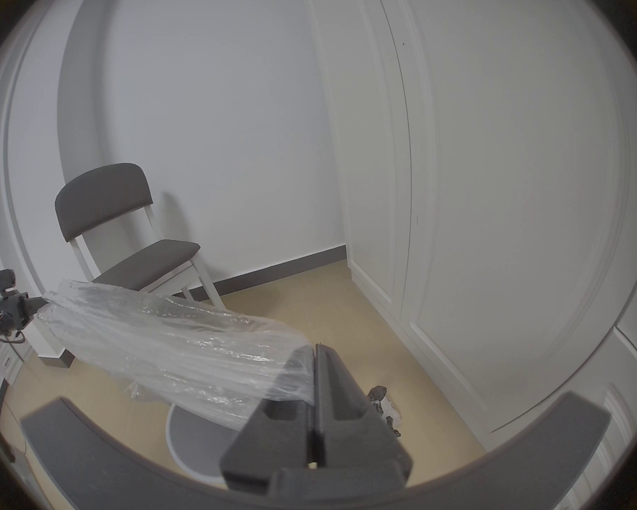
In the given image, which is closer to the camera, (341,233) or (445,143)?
(445,143)

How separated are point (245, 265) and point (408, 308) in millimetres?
795

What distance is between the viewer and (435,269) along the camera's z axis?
0.343m

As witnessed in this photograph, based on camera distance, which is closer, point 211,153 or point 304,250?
point 211,153

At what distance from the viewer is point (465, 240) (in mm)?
257

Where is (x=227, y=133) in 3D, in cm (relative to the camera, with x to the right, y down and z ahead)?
(-39.2, -53.1, 65.5)

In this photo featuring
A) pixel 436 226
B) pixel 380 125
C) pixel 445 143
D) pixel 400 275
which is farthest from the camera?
pixel 400 275

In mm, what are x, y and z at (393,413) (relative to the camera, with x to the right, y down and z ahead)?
(182, 379, 340)

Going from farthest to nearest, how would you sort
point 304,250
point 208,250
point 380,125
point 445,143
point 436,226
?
point 304,250 > point 208,250 > point 380,125 > point 436,226 > point 445,143

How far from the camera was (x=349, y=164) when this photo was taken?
1.858ft

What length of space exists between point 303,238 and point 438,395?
0.872m

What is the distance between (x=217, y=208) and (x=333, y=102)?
66.1 cm

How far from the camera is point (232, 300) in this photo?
91.7 centimetres

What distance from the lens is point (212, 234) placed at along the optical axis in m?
0.818

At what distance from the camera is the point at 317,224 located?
0.965m

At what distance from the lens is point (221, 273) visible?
91.4 cm

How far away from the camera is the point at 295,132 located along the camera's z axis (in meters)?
0.737

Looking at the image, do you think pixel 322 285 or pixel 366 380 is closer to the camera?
pixel 366 380

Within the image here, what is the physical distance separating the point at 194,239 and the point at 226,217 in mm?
207

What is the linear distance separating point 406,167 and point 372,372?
0.563 metres

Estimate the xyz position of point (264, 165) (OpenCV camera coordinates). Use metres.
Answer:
(-0.244, -0.407, 0.764)

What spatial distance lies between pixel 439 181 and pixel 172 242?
2.436 ft

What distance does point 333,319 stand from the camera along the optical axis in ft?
2.360
